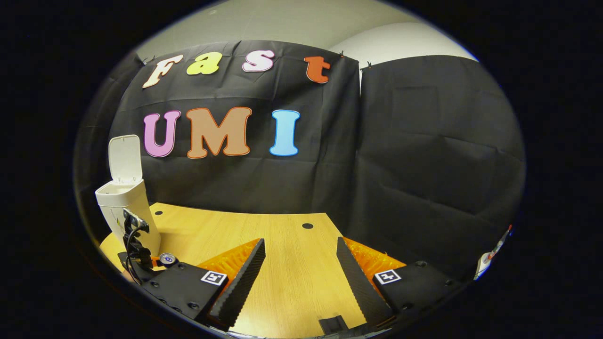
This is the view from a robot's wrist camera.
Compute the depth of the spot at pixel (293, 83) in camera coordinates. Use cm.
73.5 centimetres
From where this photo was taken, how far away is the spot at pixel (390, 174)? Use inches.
29.1 inches
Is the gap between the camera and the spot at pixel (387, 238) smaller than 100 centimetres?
yes
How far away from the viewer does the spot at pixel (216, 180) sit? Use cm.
80.8 centimetres
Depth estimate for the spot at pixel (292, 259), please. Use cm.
49.6 centimetres
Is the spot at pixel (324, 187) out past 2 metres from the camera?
no
